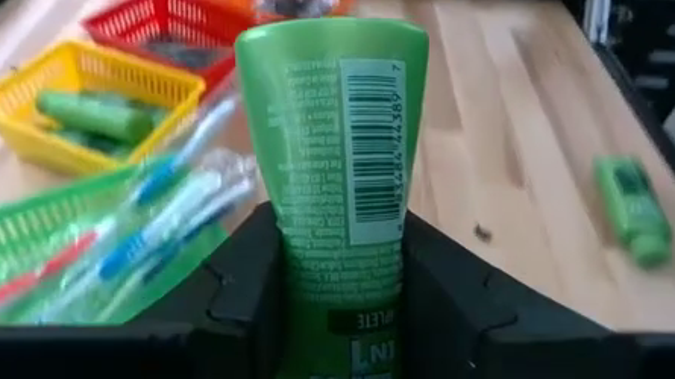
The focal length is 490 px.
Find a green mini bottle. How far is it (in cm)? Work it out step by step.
Location: (636, 214)
Edge pixels: (610, 157), (659, 266)
Apparent size = sqrt((659 - 610)^2 + (266 - 157)^2) = 120 px
Real size ≈ 9.9 cm
Distance = focal length * real size / apparent size = 490 * 9.9 / 120 = 40.4 cm
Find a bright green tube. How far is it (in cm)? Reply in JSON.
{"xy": [332, 70], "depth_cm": 8.2}
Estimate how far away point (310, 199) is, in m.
0.082
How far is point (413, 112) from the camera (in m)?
0.087
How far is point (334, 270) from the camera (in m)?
0.081
